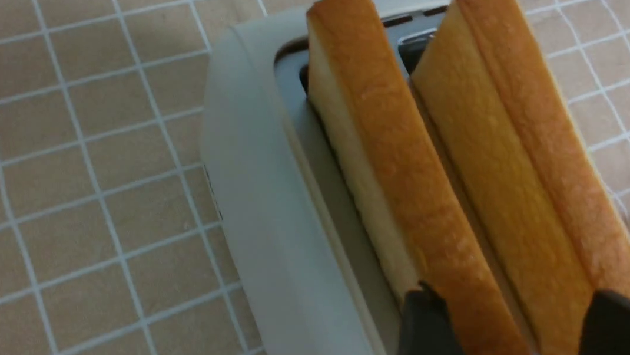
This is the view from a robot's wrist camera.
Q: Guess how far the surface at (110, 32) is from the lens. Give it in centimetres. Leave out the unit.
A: 33.1
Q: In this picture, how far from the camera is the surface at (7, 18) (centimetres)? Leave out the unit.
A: 31.7
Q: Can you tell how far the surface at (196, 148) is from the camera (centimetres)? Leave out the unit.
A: 32.0
